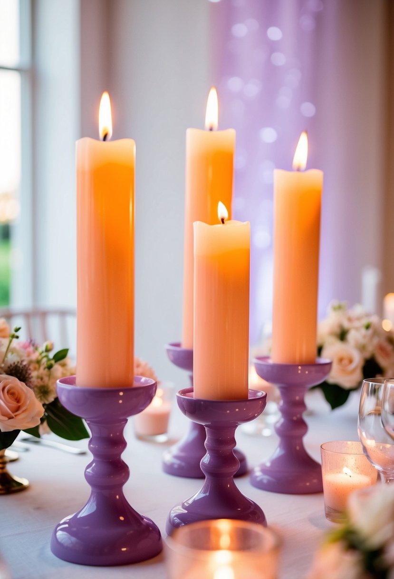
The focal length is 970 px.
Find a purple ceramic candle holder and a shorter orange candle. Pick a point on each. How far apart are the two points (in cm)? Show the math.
Purple ceramic candle holder: pixel (106, 482), depth ≈ 80.2 cm
Shorter orange candle: pixel (220, 308), depth ≈ 80.6 cm
Gap in the image plane ≈ 17.2 cm
Depth gap = 80.6 − 80.2 = 0.4 cm
Distance = √(gap in the image plane² + depth gap²) = √(17.2² + 0.4²) = 17.2 cm
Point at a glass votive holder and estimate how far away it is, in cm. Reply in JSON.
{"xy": [343, 475], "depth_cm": 85.9}
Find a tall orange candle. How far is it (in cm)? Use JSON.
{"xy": [106, 260], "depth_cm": 79.6}
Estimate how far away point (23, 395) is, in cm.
91.7
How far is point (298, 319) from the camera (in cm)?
98.5
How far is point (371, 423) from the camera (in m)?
0.83
